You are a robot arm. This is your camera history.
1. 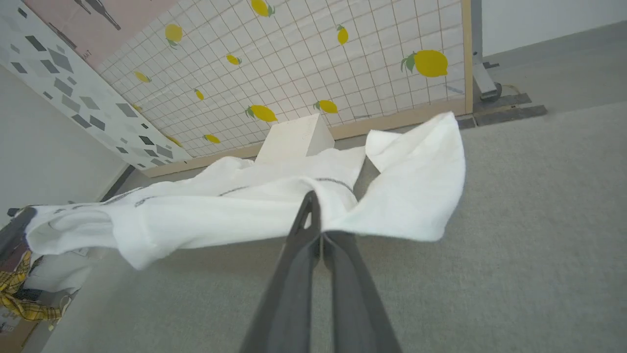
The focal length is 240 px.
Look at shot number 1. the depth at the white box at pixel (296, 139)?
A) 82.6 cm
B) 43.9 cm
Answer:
A) 82.6 cm
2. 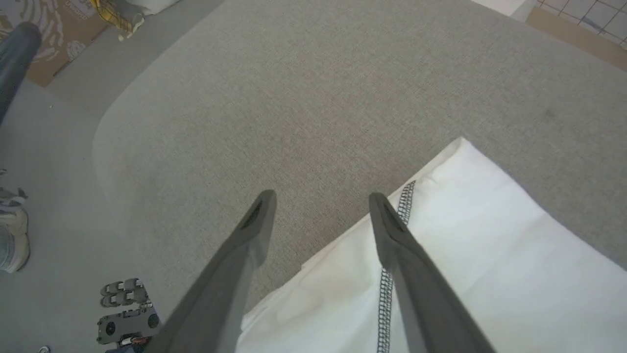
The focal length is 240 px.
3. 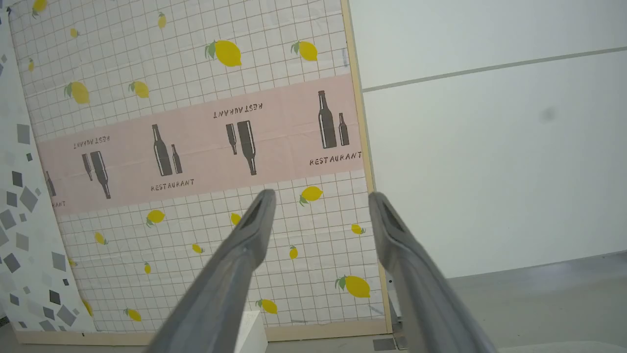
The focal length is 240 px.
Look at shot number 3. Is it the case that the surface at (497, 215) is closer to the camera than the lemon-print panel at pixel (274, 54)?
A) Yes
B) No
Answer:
B) No
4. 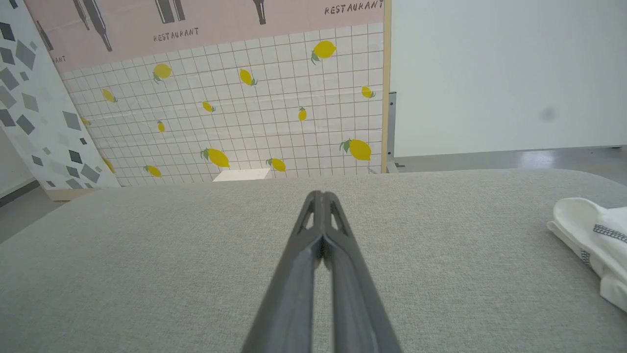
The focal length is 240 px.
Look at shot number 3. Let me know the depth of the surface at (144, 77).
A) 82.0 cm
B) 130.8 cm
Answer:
A) 82.0 cm
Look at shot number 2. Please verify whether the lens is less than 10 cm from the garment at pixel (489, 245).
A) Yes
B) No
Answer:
B) No
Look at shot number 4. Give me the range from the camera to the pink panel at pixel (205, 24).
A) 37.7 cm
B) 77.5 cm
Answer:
B) 77.5 cm
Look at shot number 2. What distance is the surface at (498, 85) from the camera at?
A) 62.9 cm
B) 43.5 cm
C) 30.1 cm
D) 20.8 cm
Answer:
D) 20.8 cm
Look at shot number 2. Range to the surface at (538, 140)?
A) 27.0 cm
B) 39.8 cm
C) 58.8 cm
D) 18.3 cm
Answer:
D) 18.3 cm
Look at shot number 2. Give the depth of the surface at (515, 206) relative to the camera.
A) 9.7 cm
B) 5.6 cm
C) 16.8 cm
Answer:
C) 16.8 cm
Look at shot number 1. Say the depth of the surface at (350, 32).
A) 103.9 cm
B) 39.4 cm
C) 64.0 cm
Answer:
C) 64.0 cm
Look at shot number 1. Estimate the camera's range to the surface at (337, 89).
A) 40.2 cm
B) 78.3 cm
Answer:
B) 78.3 cm
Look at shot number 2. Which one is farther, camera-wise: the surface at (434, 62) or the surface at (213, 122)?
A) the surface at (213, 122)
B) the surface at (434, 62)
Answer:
A) the surface at (213, 122)
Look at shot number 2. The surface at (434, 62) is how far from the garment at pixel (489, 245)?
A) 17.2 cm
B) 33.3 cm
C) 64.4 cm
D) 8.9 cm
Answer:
A) 17.2 cm
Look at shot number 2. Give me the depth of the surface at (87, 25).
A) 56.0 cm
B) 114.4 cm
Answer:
B) 114.4 cm
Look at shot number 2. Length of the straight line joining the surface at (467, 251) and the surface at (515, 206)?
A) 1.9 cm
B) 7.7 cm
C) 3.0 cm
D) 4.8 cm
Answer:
D) 4.8 cm
